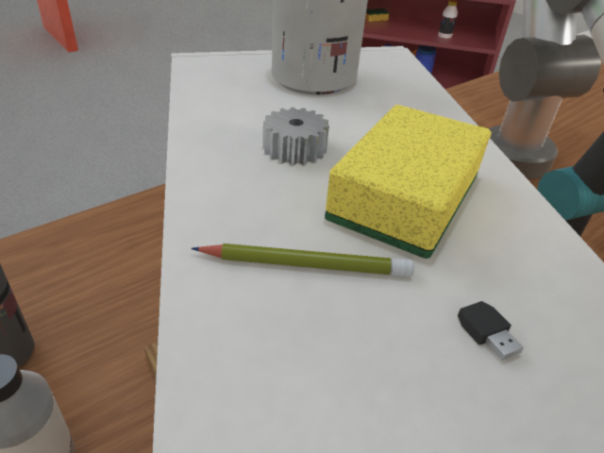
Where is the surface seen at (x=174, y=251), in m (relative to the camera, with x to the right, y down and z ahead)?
(-0.076, 0.015, 0.298)

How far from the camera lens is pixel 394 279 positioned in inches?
11.50

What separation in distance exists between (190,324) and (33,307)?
0.346 meters

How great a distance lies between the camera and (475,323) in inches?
10.26

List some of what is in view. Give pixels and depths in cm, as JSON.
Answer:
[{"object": "sponge", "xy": [406, 178], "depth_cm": 30.3}, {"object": "plug", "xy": [489, 328], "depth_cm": 25.8}, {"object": "pen", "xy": [310, 259], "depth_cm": 28.9}, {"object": "bottle", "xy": [15, 410], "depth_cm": 32.8}]

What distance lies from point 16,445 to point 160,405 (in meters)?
0.189

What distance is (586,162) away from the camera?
515 millimetres

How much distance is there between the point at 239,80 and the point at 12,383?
0.324m

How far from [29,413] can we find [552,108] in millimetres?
708

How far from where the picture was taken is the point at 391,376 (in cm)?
24.2

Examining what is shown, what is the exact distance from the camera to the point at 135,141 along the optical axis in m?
2.327

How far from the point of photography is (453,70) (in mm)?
2213

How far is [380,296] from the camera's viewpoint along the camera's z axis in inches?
11.07

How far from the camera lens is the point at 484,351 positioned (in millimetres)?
258

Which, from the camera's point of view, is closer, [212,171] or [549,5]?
[212,171]

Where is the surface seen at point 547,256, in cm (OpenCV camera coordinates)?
(14.7, 1.8, 31.6)
